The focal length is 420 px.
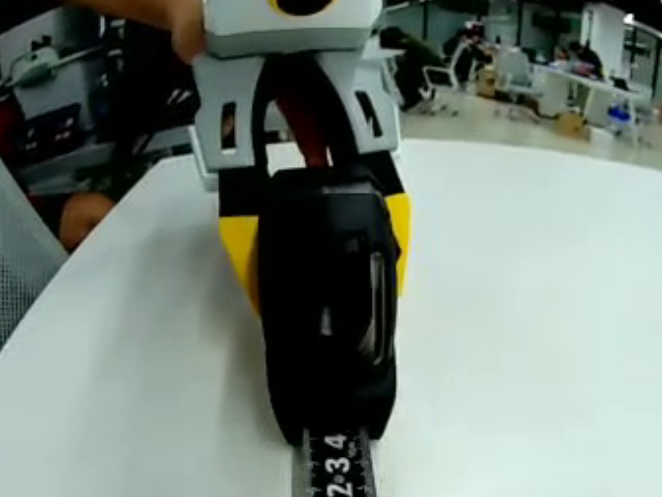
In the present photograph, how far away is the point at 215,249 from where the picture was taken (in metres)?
0.295

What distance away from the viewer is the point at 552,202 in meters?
0.364

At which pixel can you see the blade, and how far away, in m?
(337, 488), 0.111 m

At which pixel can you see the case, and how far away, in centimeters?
(326,310), 13.4 centimeters

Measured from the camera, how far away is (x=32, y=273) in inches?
10.86

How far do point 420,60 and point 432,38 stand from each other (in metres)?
1.391

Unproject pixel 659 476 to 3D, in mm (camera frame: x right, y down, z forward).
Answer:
(134, 86, 111)

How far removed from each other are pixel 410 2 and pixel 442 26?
55.4 centimetres

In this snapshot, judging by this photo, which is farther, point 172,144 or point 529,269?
point 172,144

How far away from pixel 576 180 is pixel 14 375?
1.824 feet

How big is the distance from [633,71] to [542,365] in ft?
20.510

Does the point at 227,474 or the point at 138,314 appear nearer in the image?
the point at 227,474

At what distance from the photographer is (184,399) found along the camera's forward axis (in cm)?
16.8

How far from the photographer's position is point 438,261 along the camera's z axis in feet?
0.884

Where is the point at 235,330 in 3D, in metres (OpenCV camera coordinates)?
(-0.051, 0.042, 0.214)

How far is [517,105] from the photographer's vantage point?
453.7 cm

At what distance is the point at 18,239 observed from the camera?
269mm

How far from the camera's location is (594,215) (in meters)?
0.341

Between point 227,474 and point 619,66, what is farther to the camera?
point 619,66
